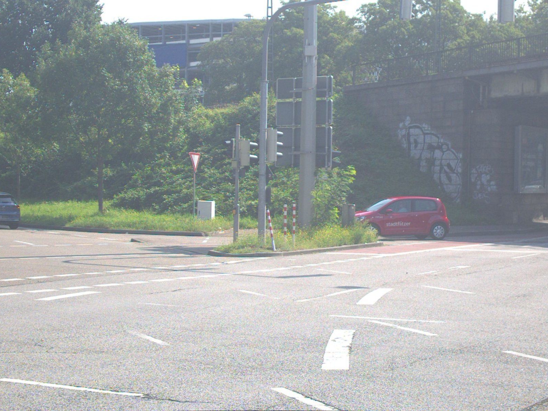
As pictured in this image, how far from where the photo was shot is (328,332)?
13757 mm

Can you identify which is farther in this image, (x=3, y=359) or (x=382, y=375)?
(x=3, y=359)

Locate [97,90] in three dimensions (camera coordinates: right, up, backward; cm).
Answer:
(-746, 481, -4940)

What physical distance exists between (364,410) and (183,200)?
41.2 meters

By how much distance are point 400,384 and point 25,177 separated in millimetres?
67282

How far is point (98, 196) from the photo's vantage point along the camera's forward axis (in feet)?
200

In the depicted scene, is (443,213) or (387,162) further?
(387,162)

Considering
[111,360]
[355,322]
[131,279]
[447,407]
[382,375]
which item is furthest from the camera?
[131,279]

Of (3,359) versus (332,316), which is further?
(332,316)

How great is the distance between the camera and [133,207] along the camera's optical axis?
173ft

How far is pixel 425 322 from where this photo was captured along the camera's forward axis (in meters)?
14.7

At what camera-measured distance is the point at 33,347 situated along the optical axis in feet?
39.7

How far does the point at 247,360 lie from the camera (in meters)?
11.4

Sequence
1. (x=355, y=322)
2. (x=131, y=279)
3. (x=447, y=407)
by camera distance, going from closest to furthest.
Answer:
1. (x=447, y=407)
2. (x=355, y=322)
3. (x=131, y=279)

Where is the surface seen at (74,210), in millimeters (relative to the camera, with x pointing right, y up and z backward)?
(-9324, -240, -54604)

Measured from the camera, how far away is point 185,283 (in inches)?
808

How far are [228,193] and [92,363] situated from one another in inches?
1493

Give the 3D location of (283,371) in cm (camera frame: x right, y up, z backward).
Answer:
(9, -151, -1074)

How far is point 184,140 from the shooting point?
168ft

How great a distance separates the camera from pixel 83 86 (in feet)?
161

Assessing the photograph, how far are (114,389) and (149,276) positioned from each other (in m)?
12.3

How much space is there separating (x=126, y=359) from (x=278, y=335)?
249 centimetres

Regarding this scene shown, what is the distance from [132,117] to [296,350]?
37.7m
